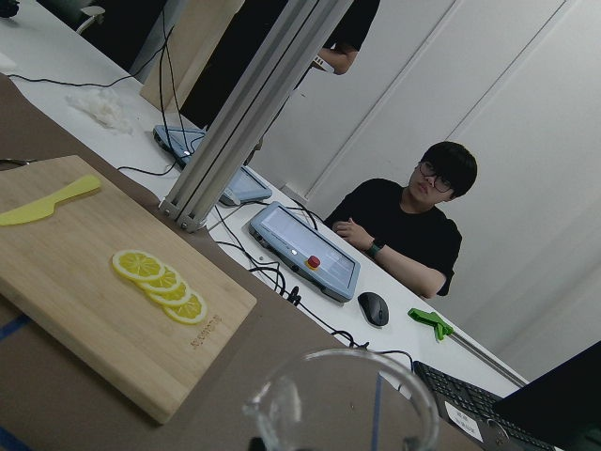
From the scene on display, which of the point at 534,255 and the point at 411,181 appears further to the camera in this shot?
the point at 534,255

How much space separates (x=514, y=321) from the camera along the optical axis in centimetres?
240.3

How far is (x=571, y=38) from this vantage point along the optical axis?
2.097 meters

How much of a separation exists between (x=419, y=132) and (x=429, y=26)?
0.526 metres

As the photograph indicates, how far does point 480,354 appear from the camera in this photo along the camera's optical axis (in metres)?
1.295

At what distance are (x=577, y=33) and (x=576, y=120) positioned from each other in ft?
1.368

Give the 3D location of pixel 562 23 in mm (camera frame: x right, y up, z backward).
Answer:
(1257, 971, -2086)

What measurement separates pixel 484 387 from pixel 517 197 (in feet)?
5.005

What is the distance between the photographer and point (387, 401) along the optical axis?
31.2cm

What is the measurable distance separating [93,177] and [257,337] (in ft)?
1.004

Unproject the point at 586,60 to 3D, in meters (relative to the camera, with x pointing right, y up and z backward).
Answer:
(1.393, 0.800, -2.113)

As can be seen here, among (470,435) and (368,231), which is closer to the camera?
(470,435)

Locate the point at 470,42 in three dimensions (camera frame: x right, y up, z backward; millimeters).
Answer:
(853, 914, -2187)

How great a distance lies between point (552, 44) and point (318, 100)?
1.189 m

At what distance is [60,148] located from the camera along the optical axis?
0.626 m

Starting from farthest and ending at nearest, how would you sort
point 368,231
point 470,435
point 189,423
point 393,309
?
1. point 368,231
2. point 393,309
3. point 470,435
4. point 189,423

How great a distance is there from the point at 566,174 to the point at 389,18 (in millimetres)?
1237

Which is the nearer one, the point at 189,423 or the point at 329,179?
the point at 189,423

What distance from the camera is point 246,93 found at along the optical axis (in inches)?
22.54

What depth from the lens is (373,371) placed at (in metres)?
0.322

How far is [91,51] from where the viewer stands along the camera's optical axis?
1.304 metres

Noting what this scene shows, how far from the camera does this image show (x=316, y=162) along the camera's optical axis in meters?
2.519

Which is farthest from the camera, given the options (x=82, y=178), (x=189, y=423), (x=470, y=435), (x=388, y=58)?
(x=388, y=58)
